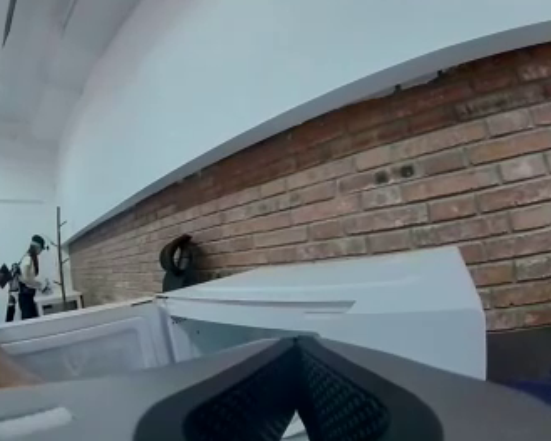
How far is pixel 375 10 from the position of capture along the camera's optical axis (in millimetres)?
506

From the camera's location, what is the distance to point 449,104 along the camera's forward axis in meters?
0.53

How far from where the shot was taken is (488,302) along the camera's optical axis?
47.9cm

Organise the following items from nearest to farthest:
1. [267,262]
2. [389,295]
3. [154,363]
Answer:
[389,295], [154,363], [267,262]

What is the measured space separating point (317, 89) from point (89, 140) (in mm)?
2304

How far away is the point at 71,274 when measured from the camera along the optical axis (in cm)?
332.9

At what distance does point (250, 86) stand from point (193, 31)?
579 mm

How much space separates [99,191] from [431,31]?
214.6 centimetres

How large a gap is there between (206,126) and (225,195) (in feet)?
0.93

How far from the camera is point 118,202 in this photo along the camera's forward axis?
4.828 ft

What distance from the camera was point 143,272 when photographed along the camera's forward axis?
1555 millimetres

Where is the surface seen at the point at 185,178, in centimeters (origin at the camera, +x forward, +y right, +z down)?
(122.6, -45.1, -20.6)

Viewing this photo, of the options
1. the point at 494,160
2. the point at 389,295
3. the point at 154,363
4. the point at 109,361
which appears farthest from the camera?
the point at 494,160

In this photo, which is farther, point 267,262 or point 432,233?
point 267,262

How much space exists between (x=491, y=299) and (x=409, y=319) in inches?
21.58

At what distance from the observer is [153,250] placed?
1.46m

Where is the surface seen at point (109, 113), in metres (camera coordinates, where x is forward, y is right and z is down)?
(1.658, -1.254, -0.788)

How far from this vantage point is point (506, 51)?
0.40 metres

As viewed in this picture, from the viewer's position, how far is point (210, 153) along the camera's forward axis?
916 millimetres

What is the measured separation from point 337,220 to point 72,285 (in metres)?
4.31

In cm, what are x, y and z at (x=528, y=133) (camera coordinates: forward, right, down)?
(41.3, 59.5, -20.8)

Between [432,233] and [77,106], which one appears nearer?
[432,233]

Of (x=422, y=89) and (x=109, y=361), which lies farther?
(x=422, y=89)
